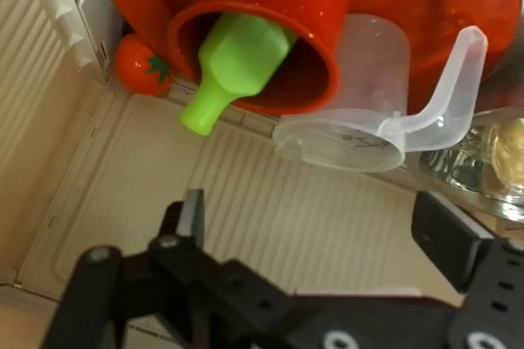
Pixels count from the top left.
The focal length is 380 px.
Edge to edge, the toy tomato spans 59 millimeters.
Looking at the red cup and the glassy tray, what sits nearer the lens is the red cup.
